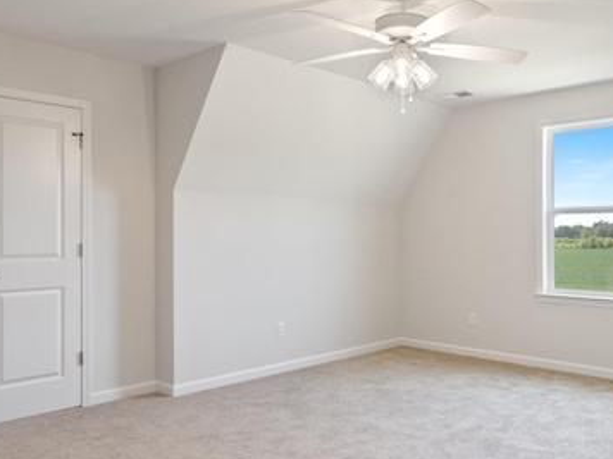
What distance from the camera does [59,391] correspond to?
4.31m

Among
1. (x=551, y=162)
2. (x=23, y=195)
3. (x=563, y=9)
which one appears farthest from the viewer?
(x=551, y=162)

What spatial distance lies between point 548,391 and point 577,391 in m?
0.22

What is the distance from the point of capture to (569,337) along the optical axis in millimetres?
4778

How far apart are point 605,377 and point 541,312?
0.77 metres

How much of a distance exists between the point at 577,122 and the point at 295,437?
136 inches

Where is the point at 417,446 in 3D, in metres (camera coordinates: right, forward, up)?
(0.63, 3.23, -1.23)

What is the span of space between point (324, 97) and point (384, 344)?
2.69m

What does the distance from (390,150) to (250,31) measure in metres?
2.18

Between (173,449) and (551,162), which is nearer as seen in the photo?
(173,449)

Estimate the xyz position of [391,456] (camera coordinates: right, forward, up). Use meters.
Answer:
(0.47, 3.09, -1.23)

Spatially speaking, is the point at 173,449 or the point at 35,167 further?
the point at 35,167

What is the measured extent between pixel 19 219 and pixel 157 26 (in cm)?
158

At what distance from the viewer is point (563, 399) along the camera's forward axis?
396cm

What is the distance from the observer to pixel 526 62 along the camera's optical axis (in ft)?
13.4

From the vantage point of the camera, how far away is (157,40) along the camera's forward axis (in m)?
4.04

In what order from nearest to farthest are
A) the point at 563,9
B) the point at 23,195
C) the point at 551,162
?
the point at 563,9, the point at 23,195, the point at 551,162

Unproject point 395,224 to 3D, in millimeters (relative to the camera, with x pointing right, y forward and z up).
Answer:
(967, 6228, 53)

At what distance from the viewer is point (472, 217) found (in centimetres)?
555

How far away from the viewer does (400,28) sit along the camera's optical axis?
117 inches

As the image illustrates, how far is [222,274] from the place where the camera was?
487 cm

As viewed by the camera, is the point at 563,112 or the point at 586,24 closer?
the point at 586,24

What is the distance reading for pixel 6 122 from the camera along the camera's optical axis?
4133 mm
